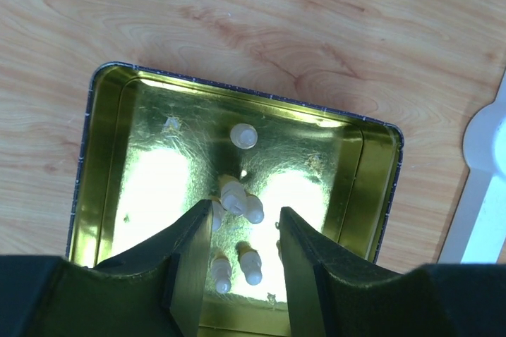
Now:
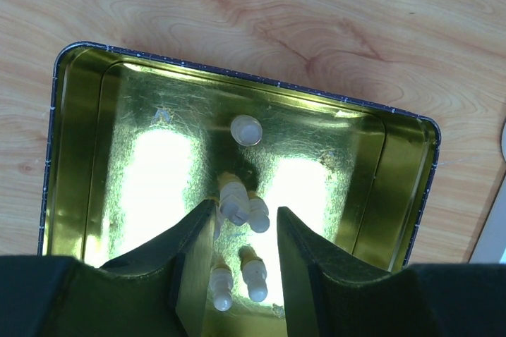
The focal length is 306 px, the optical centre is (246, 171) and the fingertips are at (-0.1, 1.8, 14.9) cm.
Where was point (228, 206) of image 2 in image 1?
[228, 199]
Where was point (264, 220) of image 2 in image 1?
[260, 213]
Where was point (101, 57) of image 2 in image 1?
[124, 74]
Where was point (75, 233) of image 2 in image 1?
[93, 227]
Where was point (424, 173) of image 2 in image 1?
[392, 172]
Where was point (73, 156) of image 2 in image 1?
[96, 158]
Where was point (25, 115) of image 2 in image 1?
[52, 123]
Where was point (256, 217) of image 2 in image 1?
[253, 210]
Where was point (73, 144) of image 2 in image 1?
[97, 148]
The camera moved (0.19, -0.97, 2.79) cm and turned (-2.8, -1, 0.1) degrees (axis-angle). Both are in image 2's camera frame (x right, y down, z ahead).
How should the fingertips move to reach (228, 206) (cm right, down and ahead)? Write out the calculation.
Same point in image 1: (228, 199)
Lens distortion: small
With the camera's turn undone = (228, 199) rotated by (2.8, 1, -0.1) degrees = (233, 184)
Parallax in y = 184 - 206 = -22 px
Pixels from centre = 184 - 171 = 13 px
Depth = (focal length × move down - pixels from centre × move ahead) / parallax = (306 × (-0.97) - 13 × 2.79) / (-22) = (-296.82 - 36.27) / (-22) = -333.09 / (-22) = 15.1 cm
Right of the camera = (x - centre x) × depth / focal length = (228 - 246) × 15.1 / 306 = -0.9 cm
Down from the camera = (y - centre y) × depth / focal length = (206 - 171) × 15.1 / 306 = 1.7 cm
Offset = (right, down, depth) - fingertips = (-0.9, 1.7, 15.1) - (-0.1, 1.8, 14.9) = (-0.8, -0.1, 0.2) cm
Between the fingers? yes
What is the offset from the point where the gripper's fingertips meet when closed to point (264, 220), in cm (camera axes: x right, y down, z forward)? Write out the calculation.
Same point in image 1: (260, 213)
Lens distortion: small
With the camera's turn undone = (260, 213) rotated by (2.8, 1, -0.1) degrees = (265, 198)
Parallax in y = 198 - 220 = -22 px
Pixels from centre = 198 - 171 = 27 px
Depth = (focal length × move down - pixels from centre × move ahead) / parallax = (306 × (-0.97) - 27 × 2.79) / (-22) = (-296.82 - 75.33) / (-22) = -372.15 / (-22) = 16.9 cm
Right of the camera = (x - centre x) × depth / focal length = (264 - 246) × 16.9 / 306 = 1.0 cm
Down from the camera = (y - centre y) × depth / focal length = (220 - 171) × 16.9 / 306 = 2.7 cm
Offset = (right, down, depth) - fingertips = (1.0, 2.7, 16.9) - (-0.1, 1.8, 14.9) = (1.1, 0.9, 2.0) cm
Between the fingers? no
